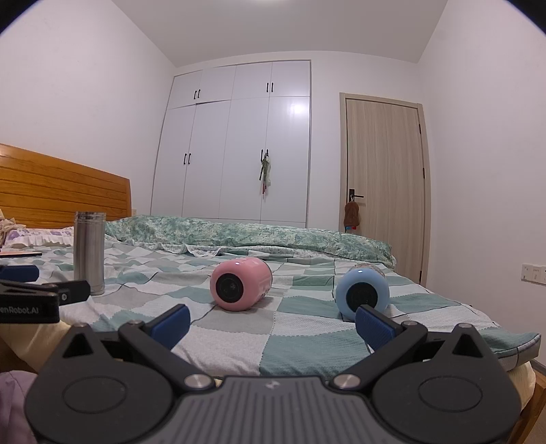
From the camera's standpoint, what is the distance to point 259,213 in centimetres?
242.3

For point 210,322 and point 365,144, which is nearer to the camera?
point 210,322

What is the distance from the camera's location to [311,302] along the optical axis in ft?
1.449

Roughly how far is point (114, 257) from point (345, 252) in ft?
3.249

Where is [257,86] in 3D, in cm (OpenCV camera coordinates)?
(-18.3, -177.2, 240.7)

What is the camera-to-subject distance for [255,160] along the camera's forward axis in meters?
2.422

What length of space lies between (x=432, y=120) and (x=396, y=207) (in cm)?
106.6

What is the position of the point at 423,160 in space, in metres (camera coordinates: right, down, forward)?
(1.524, -0.877, 2.149)

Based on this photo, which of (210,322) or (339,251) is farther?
(339,251)

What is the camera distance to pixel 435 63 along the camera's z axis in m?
1.653

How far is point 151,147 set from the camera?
2.496m

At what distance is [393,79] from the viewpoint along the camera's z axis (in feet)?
7.103

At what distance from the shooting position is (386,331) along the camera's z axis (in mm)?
96

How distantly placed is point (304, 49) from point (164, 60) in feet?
5.654

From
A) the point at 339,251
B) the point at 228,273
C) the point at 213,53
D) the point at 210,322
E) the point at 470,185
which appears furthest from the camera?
the point at 213,53

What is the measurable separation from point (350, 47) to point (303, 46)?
1.811ft

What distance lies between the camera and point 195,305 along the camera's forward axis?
38.0cm

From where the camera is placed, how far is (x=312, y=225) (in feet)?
7.699

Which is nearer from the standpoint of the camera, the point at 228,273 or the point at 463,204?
the point at 228,273

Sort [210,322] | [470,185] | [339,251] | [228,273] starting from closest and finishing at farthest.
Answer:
[210,322]
[228,273]
[339,251]
[470,185]

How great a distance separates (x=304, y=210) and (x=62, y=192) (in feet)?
6.834

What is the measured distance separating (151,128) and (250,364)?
298.9cm

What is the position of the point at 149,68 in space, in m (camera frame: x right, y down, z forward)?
(-1.419, -2.031, 2.109)
